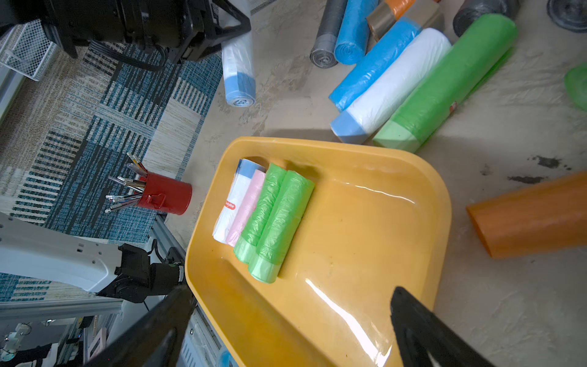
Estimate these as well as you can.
(1) Going by depth from the camera, is point <293, 200> the nearer one relative to point <511, 173>?
A) No
B) Yes
Solution: A
(2) Going by depth from the camera, is point <320, 119> the nearer one relative to point <330, 338>?
A) Yes
B) No
Solution: B
(3) Going by depth from the camera, is point <242, 51> the nearer one relative to point <188, 70>?
A) No
B) Yes
Solution: B
